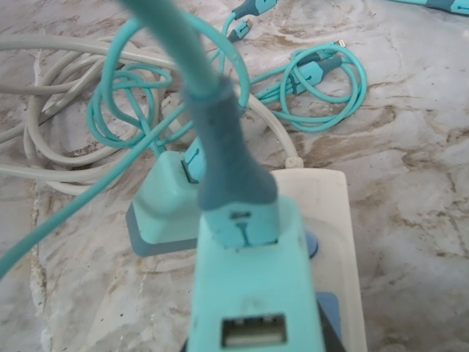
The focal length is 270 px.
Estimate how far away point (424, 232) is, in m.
0.14
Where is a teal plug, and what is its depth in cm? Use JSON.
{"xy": [254, 313], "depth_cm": 5.1}
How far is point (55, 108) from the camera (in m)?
0.23
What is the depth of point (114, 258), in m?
0.16
